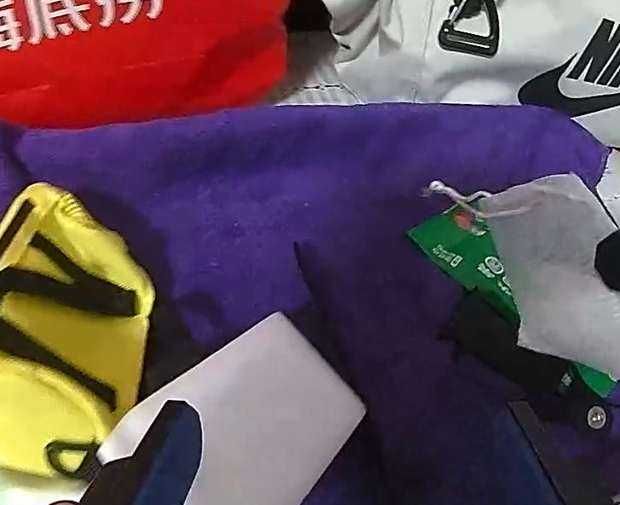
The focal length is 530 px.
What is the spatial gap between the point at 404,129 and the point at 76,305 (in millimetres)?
181

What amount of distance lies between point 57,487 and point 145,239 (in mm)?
125

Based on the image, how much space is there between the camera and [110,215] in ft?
0.771

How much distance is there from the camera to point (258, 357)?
0.554 ft

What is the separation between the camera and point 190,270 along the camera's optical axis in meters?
0.229

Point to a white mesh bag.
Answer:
[594, 298]

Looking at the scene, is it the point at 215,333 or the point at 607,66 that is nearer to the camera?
the point at 215,333

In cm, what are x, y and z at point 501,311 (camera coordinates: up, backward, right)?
(-2.7, -23.1, 8.9)

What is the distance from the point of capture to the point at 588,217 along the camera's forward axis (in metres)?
0.154

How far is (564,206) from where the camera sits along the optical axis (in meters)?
0.158

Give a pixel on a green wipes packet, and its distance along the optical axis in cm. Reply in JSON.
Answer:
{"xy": [466, 255], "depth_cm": 24.9}

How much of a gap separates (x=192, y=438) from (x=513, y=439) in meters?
0.070

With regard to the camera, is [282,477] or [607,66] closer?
[282,477]

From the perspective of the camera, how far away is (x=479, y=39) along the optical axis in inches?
9.69

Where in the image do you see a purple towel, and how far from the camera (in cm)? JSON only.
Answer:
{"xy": [269, 212], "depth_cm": 25.2}

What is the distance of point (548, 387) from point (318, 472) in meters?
0.117

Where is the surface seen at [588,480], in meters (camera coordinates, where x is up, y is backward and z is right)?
(-0.041, -0.077, 0.049)

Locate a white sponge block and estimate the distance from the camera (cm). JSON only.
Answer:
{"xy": [261, 434], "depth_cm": 14.9}

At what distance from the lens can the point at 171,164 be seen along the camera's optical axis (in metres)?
0.238

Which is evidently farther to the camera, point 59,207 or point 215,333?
point 215,333

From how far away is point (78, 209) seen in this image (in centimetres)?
19.6
